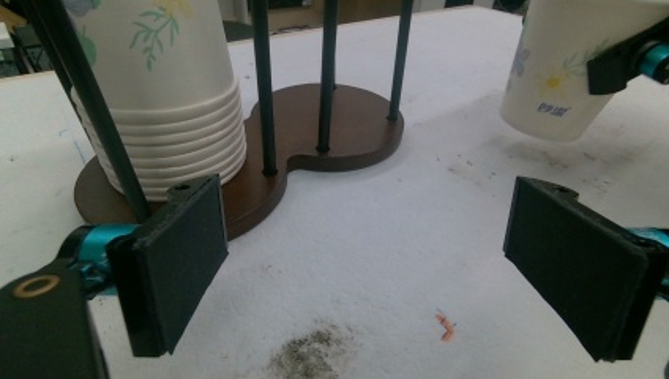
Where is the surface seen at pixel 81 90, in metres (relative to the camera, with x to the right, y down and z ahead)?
(-0.079, -0.031, 0.106)

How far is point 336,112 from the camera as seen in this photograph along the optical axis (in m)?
0.244

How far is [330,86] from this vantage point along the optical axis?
180mm

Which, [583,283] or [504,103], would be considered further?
[504,103]

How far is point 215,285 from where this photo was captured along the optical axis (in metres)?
0.143

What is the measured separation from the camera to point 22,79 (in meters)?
0.286

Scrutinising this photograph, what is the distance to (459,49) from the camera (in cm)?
41.3

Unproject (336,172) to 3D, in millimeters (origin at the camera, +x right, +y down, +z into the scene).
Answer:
(1, -10, 208)

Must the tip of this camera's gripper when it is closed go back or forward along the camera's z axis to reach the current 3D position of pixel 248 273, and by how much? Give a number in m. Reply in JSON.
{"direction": "forward", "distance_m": 0.034}

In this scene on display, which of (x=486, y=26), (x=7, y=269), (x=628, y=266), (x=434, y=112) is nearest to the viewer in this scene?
(x=628, y=266)

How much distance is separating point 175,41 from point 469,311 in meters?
0.157

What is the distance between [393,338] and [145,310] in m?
0.093

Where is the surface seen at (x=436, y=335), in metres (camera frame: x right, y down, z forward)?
(0.039, 0.056, 0.131)

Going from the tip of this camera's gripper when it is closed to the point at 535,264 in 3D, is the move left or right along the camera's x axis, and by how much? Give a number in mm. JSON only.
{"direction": "right", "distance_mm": 41}

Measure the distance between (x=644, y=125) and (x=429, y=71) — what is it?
0.609 feet

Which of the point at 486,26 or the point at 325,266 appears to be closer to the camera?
the point at 325,266

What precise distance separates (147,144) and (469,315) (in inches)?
5.94

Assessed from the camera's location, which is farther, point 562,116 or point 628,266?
point 562,116

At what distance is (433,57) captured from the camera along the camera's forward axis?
38.3cm

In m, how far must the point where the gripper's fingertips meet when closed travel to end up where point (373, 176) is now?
0.096

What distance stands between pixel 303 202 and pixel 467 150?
125 mm

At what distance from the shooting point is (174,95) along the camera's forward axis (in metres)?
0.138

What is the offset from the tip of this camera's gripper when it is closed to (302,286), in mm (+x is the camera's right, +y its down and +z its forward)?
(-23, 34, 31)

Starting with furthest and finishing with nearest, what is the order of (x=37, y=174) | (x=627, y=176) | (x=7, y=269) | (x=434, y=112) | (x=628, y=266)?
1. (x=434, y=112)
2. (x=627, y=176)
3. (x=37, y=174)
4. (x=7, y=269)
5. (x=628, y=266)

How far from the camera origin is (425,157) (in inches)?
8.91

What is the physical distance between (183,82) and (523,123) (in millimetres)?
191

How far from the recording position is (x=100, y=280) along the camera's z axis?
7.0cm
